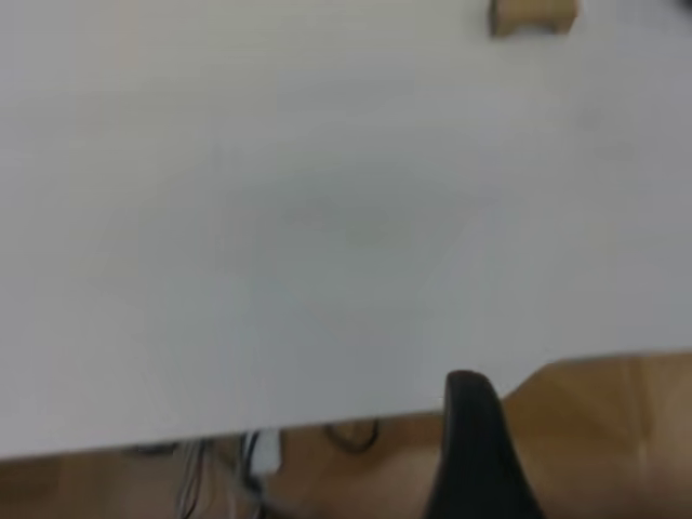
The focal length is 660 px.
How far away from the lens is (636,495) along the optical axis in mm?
1293

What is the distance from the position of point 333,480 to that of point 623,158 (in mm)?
1071

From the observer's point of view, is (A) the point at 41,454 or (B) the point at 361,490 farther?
(B) the point at 361,490

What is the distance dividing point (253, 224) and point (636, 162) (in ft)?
0.96

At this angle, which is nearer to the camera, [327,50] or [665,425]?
[327,50]

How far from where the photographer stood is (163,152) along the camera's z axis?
0.52 m

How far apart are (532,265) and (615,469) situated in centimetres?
99.4

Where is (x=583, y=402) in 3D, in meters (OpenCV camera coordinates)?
(0.464, 0.274, 1.348)

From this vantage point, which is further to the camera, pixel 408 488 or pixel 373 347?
pixel 408 488

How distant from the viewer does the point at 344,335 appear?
0.47 m

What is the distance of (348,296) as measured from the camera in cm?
47.9

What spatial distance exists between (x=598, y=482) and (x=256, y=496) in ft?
2.26

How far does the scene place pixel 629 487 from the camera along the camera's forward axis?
1.30m

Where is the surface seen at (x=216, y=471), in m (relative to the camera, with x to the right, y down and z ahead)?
(-0.290, 0.436, 1.416)

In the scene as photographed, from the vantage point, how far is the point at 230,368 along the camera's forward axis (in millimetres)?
466

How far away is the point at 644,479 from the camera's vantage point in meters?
1.30

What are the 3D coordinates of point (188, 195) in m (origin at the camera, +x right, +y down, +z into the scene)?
(-0.126, -0.056, 0.509)

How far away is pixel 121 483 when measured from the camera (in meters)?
1.42

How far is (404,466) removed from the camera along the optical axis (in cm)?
139.5

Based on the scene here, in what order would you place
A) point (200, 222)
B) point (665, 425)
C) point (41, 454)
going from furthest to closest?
1. point (665, 425)
2. point (200, 222)
3. point (41, 454)

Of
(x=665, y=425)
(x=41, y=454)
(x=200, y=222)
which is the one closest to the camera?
(x=41, y=454)

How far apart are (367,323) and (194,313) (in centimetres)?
12.5

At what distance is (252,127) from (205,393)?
209 millimetres
